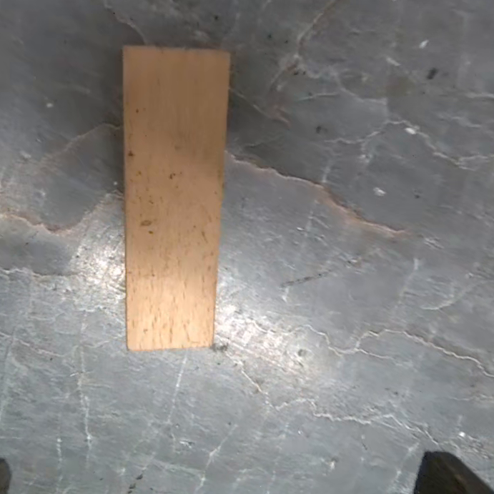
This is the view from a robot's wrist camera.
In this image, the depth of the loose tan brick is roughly 120mm.
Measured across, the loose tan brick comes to 25mm.
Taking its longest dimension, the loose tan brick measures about 75mm.
